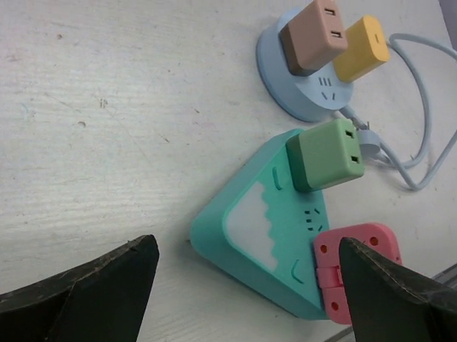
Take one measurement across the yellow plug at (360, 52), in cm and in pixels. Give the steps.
Actual size ≈ 4.2 cm
Opposite edges: (347, 30), (371, 70)
Size in the image = √((371 − 347)² + (70 − 30)²) = 47 px
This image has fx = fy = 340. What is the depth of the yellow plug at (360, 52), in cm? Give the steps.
Distance = focal length × actual size / size in the image = 340 × 4.2 / 47 = 30.4 cm
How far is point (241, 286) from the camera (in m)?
0.24
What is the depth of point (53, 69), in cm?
19.5
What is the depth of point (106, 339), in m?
0.10
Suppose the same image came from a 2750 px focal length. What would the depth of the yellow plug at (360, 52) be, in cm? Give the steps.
Distance = focal length × actual size / size in the image = 2750 × 4.2 / 47 = 245.7 cm
